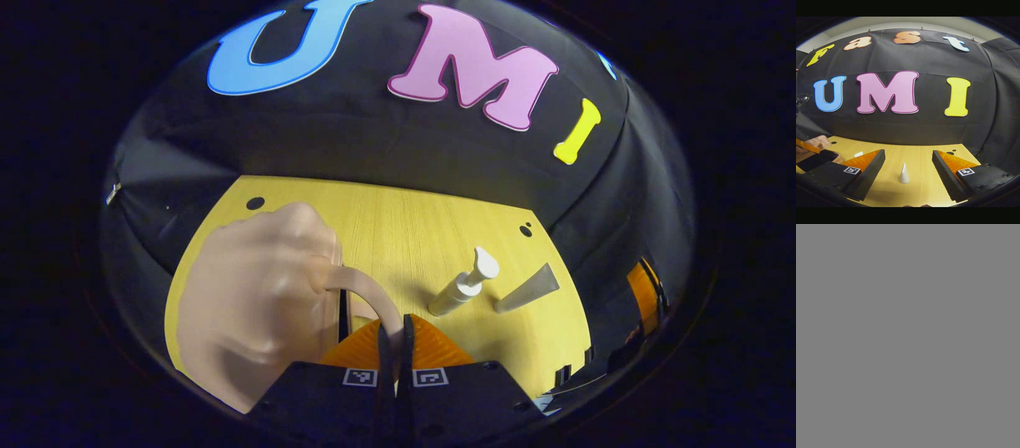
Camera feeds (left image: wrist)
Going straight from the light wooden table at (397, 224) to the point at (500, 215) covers 37 cm.
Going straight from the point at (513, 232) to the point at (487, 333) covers 39 cm.
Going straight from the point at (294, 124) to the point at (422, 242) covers 43 cm.
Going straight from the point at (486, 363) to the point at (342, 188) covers 55 cm.
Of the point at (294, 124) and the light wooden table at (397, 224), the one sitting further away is the light wooden table at (397, 224).
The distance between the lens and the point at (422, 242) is 48 cm.
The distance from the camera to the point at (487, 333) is 33 cm.
